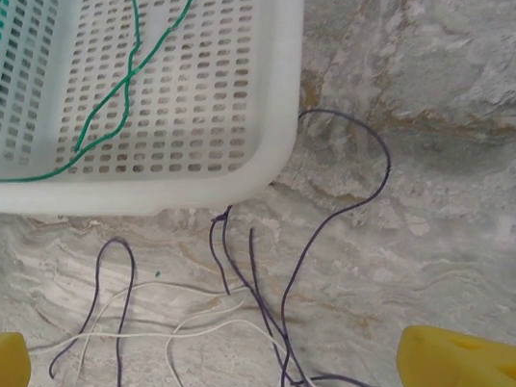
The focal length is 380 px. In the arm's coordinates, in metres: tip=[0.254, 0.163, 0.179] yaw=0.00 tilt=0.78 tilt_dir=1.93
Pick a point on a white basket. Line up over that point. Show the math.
White basket: at (206, 138)
Going straight down, the gripper lands at: (296, 323)
Offset right in the picture ≈ -0.054 m
Offset up in the picture ≈ 0.136 m
Picture right, in the arm's axes = (cos(yaw), sin(yaw)) = (cos(0.00), sin(0.00)) = (1.000, 0.000)
Picture up, in the arm's axes = (-sin(yaw), cos(yaw)) = (0.000, 1.000)
Move = offset right × picture right + offset up × picture up = -0.054 × (1.000, 0.000) + 0.136 × (0.000, 1.000) = (-0.054, 0.136) m
Goal = tip + move = (0.254, 0.163) + (-0.054, 0.136) = (0.200, 0.299) m
Length of the move = √((-0.054)² + 0.136²) = 0.146 m
Lined up before moving (within 0.02 m)? 0.146 ≥ 0.02, so no
